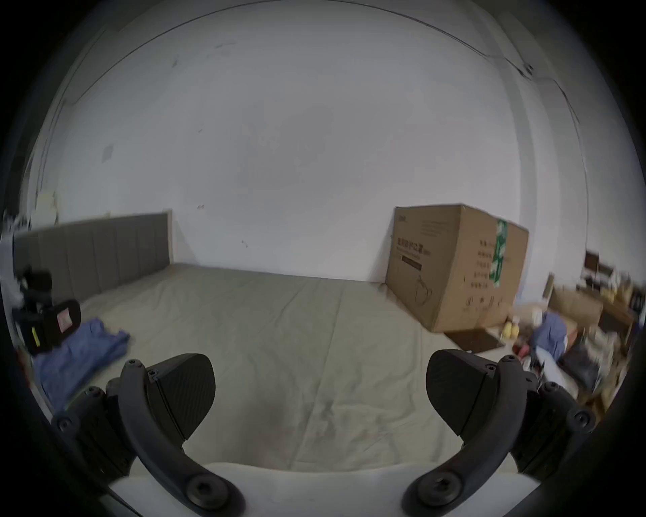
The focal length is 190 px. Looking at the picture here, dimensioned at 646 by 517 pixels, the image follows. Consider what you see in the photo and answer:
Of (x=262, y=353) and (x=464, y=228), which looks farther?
(x=464, y=228)

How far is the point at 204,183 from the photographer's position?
1.037 m

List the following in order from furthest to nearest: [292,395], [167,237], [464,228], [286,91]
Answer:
[167,237] > [286,91] > [464,228] > [292,395]

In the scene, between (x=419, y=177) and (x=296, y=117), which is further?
(x=419, y=177)

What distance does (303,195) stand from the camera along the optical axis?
3.599ft

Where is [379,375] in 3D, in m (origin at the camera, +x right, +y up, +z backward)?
(0.146, -0.304, -0.426)

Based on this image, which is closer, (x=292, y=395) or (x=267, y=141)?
(x=292, y=395)

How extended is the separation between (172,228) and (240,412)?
4.332 ft

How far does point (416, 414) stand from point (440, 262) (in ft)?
1.814

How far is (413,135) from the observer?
101.8 cm

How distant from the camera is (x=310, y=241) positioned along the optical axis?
1.158m

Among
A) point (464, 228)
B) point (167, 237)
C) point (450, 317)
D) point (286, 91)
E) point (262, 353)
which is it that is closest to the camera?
point (262, 353)

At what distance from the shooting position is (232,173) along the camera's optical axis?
103.8 centimetres

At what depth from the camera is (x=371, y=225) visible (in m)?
1.155

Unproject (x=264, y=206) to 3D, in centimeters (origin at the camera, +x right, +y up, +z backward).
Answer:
(-35.6, 31.9, -109.7)

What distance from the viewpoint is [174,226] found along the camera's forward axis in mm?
1076

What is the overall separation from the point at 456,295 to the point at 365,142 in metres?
0.992

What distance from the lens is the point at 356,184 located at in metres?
1.094

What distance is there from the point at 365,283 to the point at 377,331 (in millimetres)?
538

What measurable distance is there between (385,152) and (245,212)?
3.140 feet

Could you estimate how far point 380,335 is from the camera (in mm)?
617

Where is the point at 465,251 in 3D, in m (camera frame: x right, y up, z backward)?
(0.521, 0.025, -0.574)

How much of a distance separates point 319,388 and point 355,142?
1.226 meters
